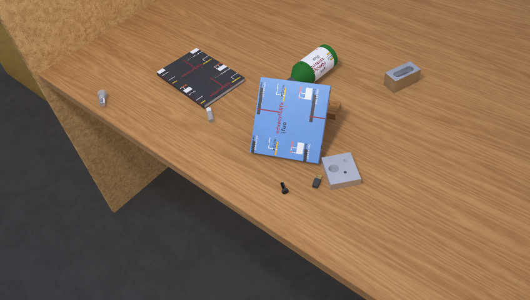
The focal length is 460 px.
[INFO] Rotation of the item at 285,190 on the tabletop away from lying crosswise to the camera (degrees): 75
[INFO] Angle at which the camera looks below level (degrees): 48
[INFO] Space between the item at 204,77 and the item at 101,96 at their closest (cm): 14.6
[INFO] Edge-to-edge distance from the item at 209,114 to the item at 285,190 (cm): 26.7
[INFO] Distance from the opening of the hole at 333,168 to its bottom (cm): 1.1
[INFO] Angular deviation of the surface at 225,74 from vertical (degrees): 90
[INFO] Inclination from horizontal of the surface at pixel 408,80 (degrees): 90
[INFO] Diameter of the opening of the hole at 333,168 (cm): 2.2
